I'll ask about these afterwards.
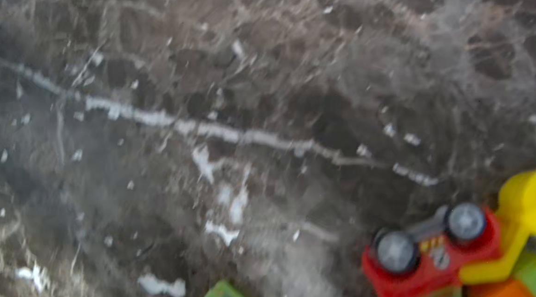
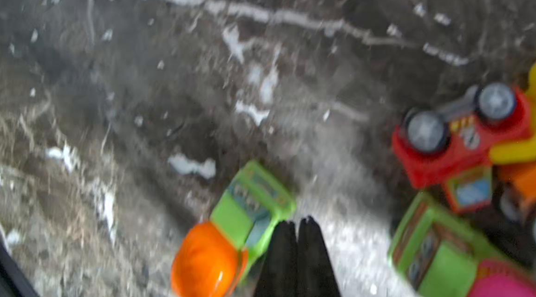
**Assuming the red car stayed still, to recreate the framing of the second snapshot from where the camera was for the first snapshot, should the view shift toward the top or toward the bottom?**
toward the bottom

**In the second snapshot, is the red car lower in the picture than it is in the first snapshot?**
no

